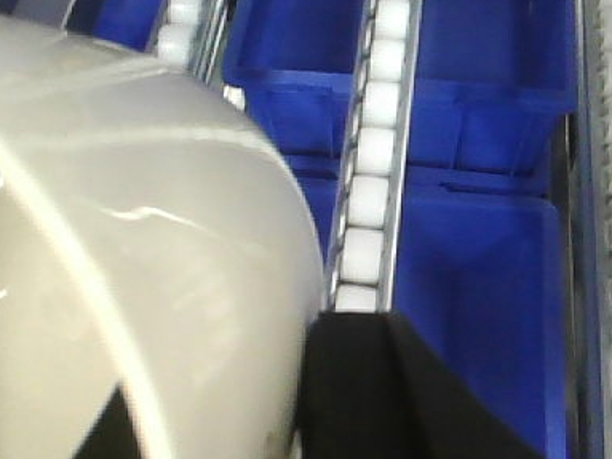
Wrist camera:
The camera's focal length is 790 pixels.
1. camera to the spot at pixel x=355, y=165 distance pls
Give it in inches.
Approximately 19.5 in.
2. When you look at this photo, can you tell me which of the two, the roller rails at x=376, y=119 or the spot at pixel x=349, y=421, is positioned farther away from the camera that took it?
the roller rails at x=376, y=119
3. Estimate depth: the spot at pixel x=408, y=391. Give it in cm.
The spot at pixel x=408, y=391 sits about 9.5 cm away.
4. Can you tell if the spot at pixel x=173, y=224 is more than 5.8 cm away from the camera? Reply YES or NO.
YES
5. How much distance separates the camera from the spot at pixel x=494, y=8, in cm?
Maybe 94.4 cm.
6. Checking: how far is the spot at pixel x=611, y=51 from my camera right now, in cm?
The camera is 50.9 cm from the spot at pixel x=611, y=51.
